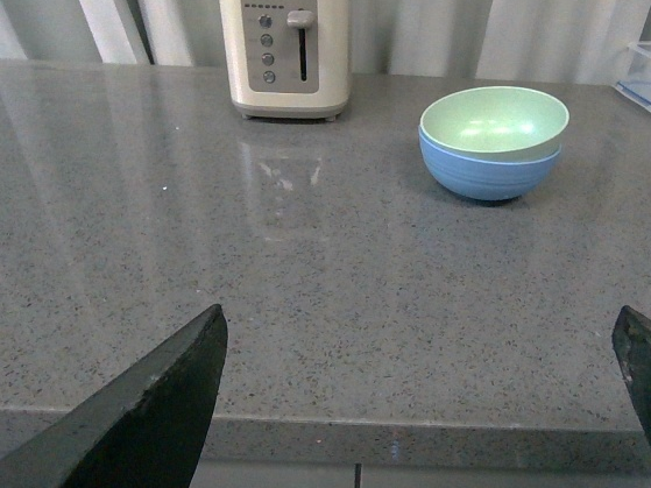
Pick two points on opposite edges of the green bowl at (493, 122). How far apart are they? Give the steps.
Real span ≈ 13.2 cm
Opposite edges: (420, 124), (566, 124)
Span in the image = 566 - 420 = 146 px
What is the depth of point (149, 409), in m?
0.070
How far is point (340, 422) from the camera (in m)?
0.244
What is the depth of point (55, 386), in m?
0.254
